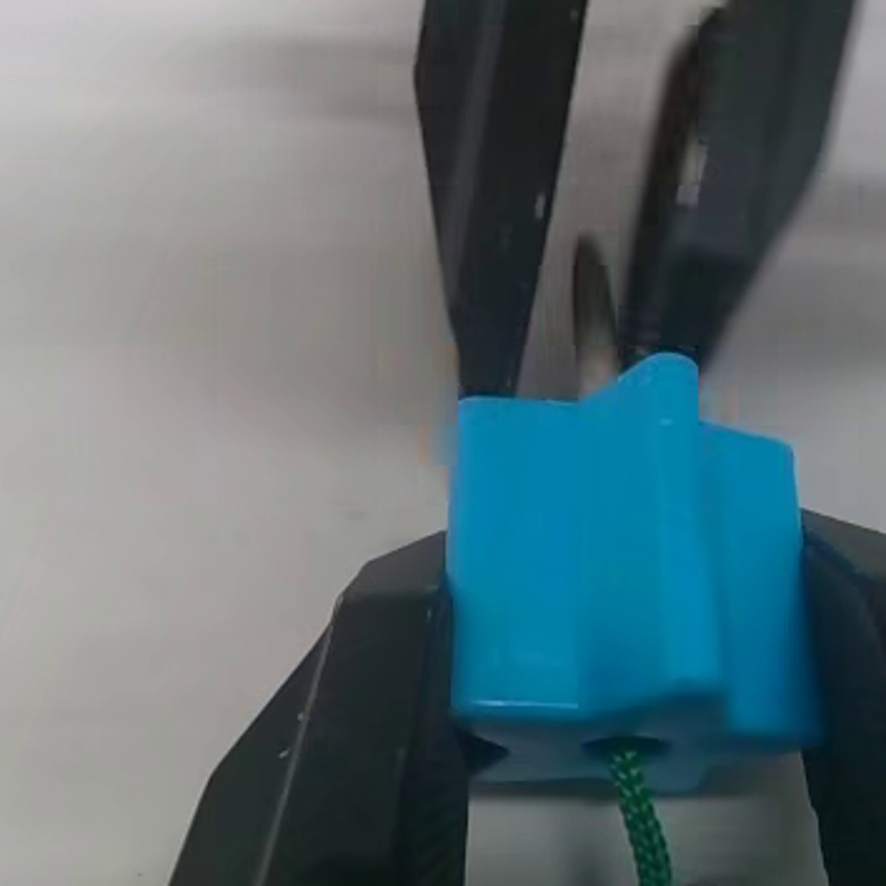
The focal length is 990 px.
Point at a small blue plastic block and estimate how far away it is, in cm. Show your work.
Location: (624, 576)
Edge pixels: (608, 385), (636, 742)
Size in the image = sqrt((636 - 608)**2 + (742 - 385)**2) = 358 px
Physical size ~ 3.1 cm
Depth = focal length * physical size / size in the image = 990 * 3.1 / 358 = 8.6 cm
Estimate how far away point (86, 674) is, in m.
0.10
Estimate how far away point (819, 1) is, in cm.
9.7
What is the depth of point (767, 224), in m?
0.10
